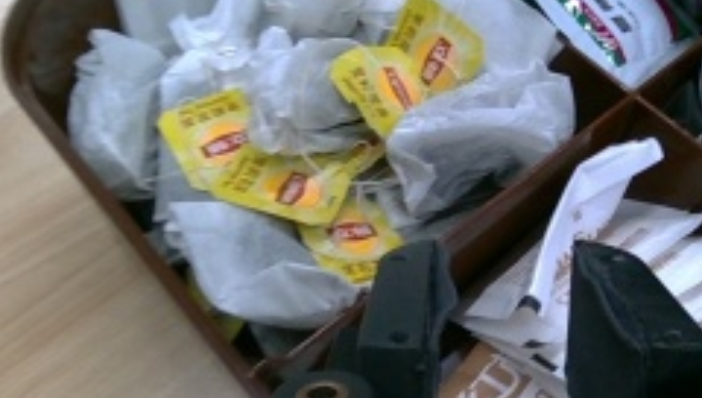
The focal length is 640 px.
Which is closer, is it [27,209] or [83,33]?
[83,33]

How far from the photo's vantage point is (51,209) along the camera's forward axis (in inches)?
8.75

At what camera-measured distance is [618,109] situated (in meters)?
0.167

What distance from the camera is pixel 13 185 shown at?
228 millimetres

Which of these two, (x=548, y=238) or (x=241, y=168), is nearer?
(x=548, y=238)

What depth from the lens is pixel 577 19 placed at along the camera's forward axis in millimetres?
189

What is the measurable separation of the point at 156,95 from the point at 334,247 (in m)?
0.074

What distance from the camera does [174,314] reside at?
0.198 metres

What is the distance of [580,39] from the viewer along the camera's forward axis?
185 millimetres

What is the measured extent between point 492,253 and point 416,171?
0.100 feet

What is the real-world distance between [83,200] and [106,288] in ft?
0.115

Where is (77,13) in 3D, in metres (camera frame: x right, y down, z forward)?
(-0.074, -0.051, 0.195)

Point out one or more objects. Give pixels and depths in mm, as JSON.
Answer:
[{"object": "white paper sachets", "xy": [697, 264], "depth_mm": 151}]

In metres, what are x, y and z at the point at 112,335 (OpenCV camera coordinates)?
(-0.069, 0.040, 0.196)

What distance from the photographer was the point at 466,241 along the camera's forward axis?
0.155 meters

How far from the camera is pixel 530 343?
0.147 m

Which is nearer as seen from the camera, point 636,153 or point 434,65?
point 636,153

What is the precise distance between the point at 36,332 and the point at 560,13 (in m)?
0.181
